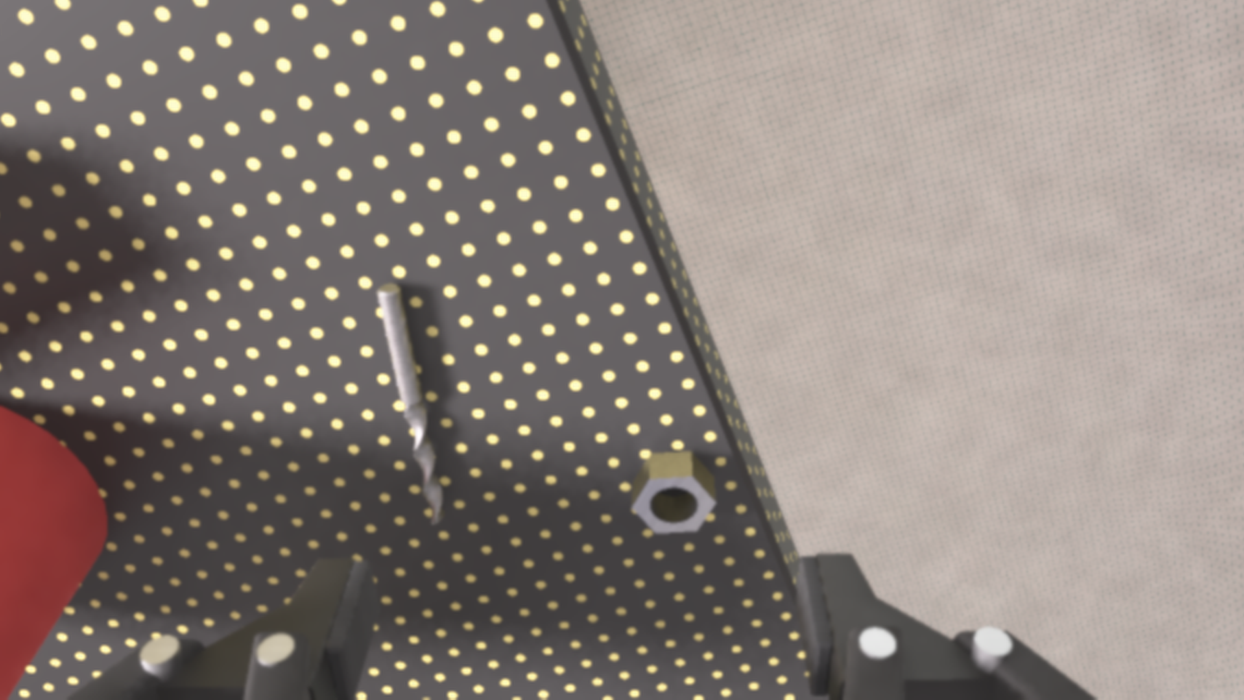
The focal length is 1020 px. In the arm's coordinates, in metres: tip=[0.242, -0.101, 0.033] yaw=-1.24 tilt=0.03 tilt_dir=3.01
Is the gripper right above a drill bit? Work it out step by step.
Drill bit: pixel (410, 392)
Where the gripper would land: (613, 247)
Offset right in the image ≈ -0.053 m
Offset up in the image ≈ -0.039 m
Image right, in the arm's axes = (cos(yaw), sin(yaw)) = (cos(-1.24), sin(-1.24)) = (0.325, -0.946)
Image up, in the arm's axes = (-sin(yaw), cos(yaw)) = (0.946, 0.325)
Move = offset right × image right + offset up × image up = -0.053 × (0.325, -0.946) + (-0.039) × (0.946, 0.325) = (-0.054, 0.037) m
Target = tip + move = (0.242, -0.101) + (-0.054, 0.037) = (0.188, -0.064) m
Distance to move = √((-0.054)² + 0.037²) = 0.065 m
Lined up (within 0.02 m)? 0.065 ≥ 0.02, so no
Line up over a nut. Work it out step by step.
Nut: pixel (680, 506)
Where the gripper would land: (613, 247)
Offset right in the image ≈ 0.016 m
Offset up in the image ≈ -0.079 m
Image right, in the arm's axes = (cos(yaw), sin(yaw)) = (cos(-1.24), sin(-1.24)) = (0.325, -0.946)
Image up, in the arm's axes = (-sin(yaw), cos(yaw)) = (0.946, 0.325)
Move = offset right × image right + offset up × image up = 0.016 × (0.325, -0.946) + (-0.079) × (0.946, 0.325) = (-0.070, -0.041) m
Target = tip + move = (0.242, -0.101) + (-0.070, -0.041) = (0.172, -0.142) m
Distance to move = √((-0.070)² + (-0.041)²) = 0.081 m
Lined up already (within 0.02 m)? 0.081 ≥ 0.02, so no
